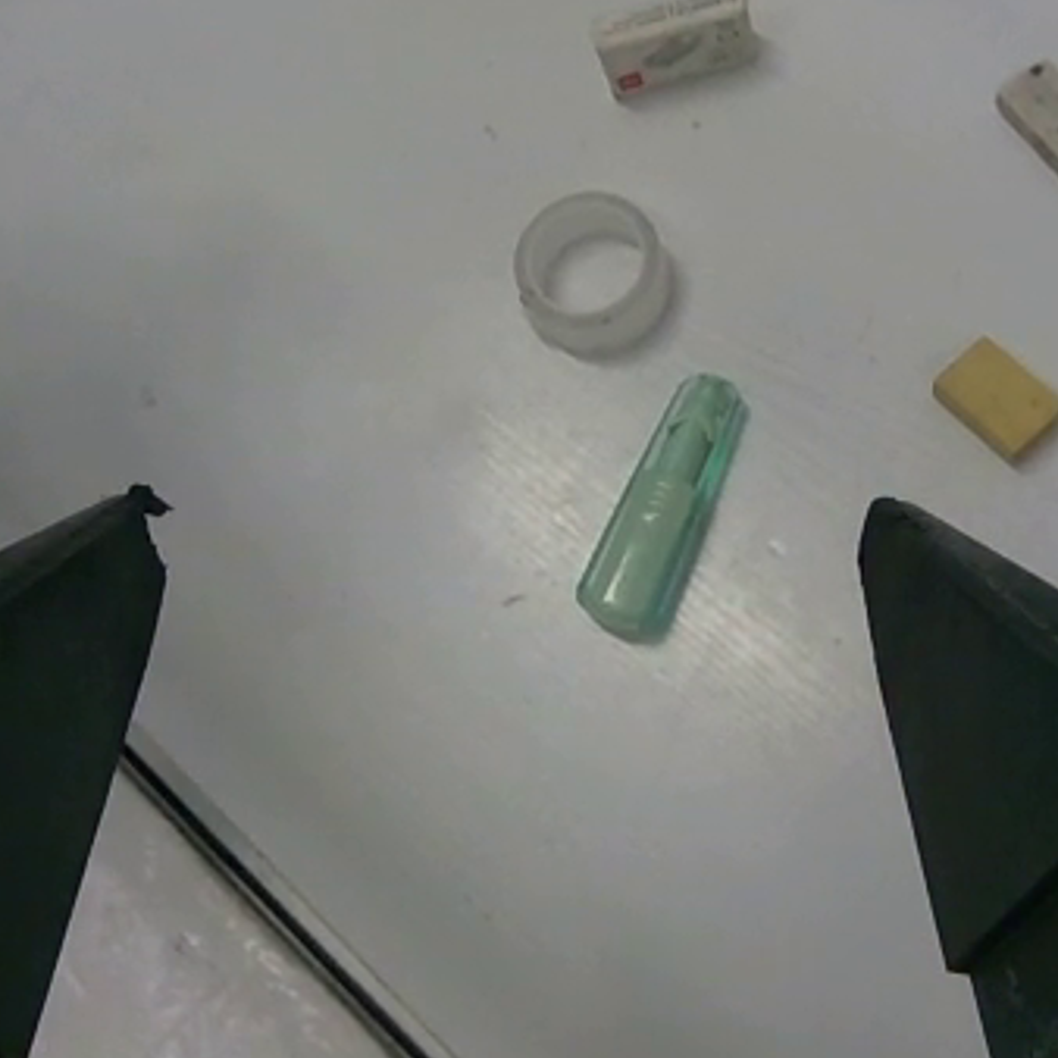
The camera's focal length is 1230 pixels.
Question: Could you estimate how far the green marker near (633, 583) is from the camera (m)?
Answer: 0.364

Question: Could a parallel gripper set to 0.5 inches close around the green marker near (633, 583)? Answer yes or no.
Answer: No.

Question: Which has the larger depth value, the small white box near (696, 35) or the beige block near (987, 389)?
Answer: small white box

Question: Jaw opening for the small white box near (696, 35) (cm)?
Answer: 2.9

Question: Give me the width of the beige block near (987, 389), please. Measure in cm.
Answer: 3.3

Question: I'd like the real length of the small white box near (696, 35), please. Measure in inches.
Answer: 2.1

